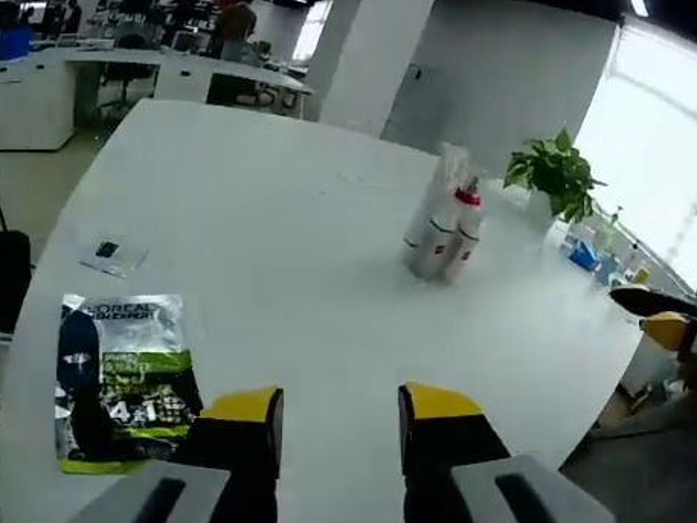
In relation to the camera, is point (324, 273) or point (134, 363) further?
point (324, 273)

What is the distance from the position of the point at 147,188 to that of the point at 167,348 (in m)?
0.284

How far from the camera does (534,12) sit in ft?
6.416

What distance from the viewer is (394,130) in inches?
141.28

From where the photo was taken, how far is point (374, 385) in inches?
10.80

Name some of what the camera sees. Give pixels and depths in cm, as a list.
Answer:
- sachet [124,381]: 18.2 cm

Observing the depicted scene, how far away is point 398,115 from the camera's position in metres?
3.511

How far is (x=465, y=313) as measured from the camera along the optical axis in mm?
420

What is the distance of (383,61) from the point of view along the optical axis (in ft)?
8.076

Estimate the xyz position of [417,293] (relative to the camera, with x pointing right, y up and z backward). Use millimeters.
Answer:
(91, -43, -418)

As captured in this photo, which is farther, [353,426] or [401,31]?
[401,31]

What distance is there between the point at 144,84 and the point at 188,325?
3.659 metres

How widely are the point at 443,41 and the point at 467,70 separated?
21.71 inches

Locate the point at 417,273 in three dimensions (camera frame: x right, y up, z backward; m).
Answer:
(0.097, -0.018, -0.450)

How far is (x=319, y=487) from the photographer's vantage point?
7.17 inches

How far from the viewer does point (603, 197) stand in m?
1.860

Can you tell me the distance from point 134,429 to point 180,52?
3.591 metres

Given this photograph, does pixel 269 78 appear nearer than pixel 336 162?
No
